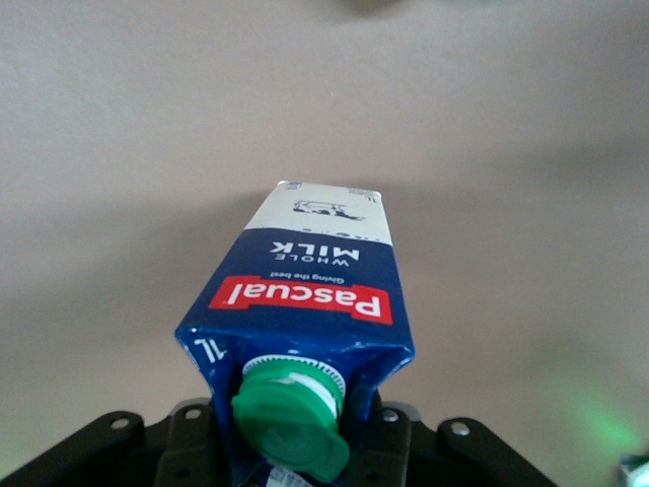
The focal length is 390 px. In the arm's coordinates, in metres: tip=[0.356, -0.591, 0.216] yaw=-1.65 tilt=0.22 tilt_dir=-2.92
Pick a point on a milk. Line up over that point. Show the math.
Milk: at (303, 273)
Going straight down, the gripper lands at: (300, 245)
Error right in the picture ≈ 0.002 m
Error up in the picture ≈ 0.059 m (as if seen from straight overhead; perspective puts the point's pixel below the landing spot)
Picture right, in the arm's axes = (cos(yaw), sin(yaw)) = (cos(-1.65), sin(-1.65)) = (-0.079, -0.997)
Picture up, in the arm's axes = (-sin(yaw), cos(yaw)) = (0.997, -0.079)
Move = error right · picture right + error up · picture up = 0.002 · (-0.079, -0.997) + 0.059 · (0.997, -0.079) = (0.059, -0.007) m
Target = tip + move = (0.356, -0.591) + (0.059, -0.007) = (0.415, -0.598) m
Distance to move = √(0.059² + (-0.007)²) = 0.059 m
Lined up already (within 0.02 m)? 0.059 ≥ 0.02, so no
